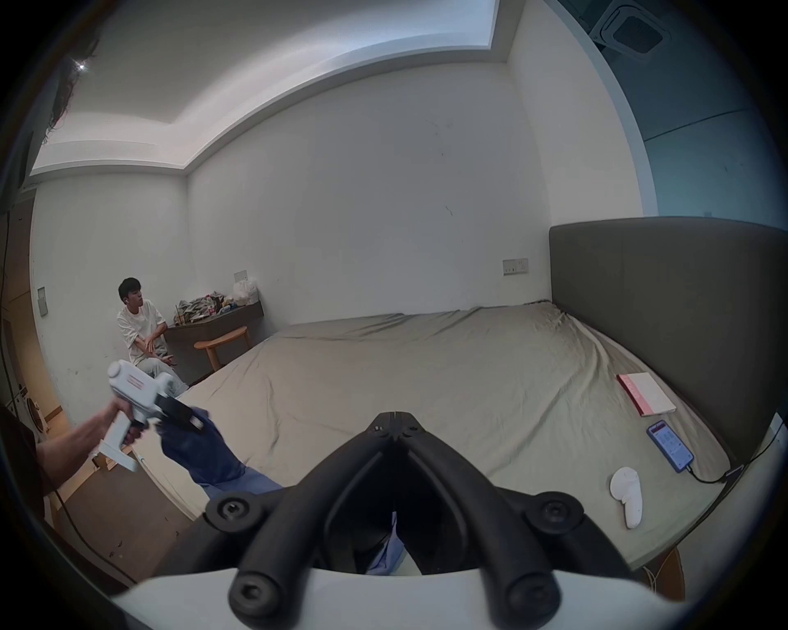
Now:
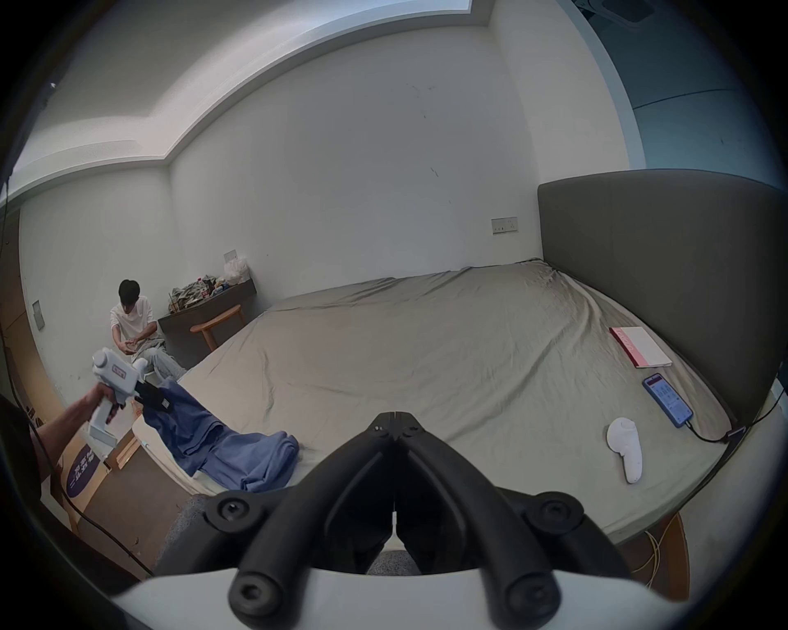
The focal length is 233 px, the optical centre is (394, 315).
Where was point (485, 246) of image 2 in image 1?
[495, 287]
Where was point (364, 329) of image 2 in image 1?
[373, 367]
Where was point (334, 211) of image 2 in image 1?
[348, 243]
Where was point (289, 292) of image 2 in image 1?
[297, 318]
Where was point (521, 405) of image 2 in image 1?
[529, 455]
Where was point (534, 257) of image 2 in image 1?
[543, 299]
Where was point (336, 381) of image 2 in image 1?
[344, 421]
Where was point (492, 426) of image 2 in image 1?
[500, 476]
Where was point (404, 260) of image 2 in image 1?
[414, 297]
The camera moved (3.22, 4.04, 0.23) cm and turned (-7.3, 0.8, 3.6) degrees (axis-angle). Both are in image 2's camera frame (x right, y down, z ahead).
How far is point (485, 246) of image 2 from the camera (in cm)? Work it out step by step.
Same point in image 1: (495, 287)
Lens distortion: too large to triangulate
Estimated depth ≈ 139.4 cm
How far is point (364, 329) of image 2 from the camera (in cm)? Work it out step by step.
Same point in image 1: (373, 367)
Lens distortion: small
Corrected for the turn = (373, 367) rotated by (7.3, -0.8, -3.6) degrees = (372, 338)
Parallax in y = 338 - 329 = 9 px, too small to triangulate
Estimated depth ≈ 93.4 cm
